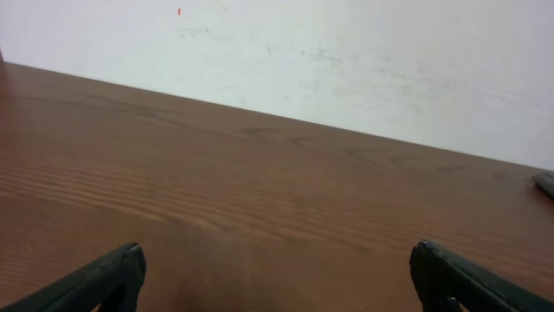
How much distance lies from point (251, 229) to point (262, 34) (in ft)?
1.211

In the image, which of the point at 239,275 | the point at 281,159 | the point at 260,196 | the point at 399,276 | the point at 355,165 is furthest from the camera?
the point at 355,165

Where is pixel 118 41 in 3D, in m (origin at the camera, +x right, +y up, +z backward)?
(-0.307, 0.220, -0.531)

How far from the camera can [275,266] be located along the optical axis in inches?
11.28

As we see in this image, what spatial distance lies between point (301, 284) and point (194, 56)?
0.457m

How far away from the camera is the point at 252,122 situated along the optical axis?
552mm

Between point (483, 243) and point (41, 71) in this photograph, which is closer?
point (483, 243)

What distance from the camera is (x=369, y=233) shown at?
1.174 feet

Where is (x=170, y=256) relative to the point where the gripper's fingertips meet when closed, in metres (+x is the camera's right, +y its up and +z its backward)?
(-0.105, -0.062, -0.176)

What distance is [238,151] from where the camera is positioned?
0.456m

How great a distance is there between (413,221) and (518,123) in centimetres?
42.4

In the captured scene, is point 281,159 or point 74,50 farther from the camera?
point 74,50

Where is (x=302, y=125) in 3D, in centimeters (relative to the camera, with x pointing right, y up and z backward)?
(4.9, 6.6, -59.3)

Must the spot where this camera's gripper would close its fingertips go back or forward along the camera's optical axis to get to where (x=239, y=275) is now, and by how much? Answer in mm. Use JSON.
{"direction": "forward", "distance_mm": 174}

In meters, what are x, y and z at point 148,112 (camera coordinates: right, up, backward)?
(-0.234, 0.080, -0.502)

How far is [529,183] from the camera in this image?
590 mm

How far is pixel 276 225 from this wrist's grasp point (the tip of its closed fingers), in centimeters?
24.5

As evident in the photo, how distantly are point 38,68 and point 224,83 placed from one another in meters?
0.375

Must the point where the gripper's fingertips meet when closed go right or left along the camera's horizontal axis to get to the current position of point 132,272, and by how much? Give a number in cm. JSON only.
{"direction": "left", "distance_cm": 4.5}

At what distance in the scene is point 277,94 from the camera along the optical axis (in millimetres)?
579

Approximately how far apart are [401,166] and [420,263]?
1.561 feet

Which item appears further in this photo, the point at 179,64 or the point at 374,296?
the point at 179,64

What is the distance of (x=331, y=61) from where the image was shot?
1.787ft

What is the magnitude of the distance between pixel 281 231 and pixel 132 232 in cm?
15.9

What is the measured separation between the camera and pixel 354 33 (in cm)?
52.0

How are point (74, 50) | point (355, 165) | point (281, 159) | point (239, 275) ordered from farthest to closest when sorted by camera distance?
point (74, 50) → point (355, 165) → point (281, 159) → point (239, 275)

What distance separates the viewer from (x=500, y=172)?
60.2cm
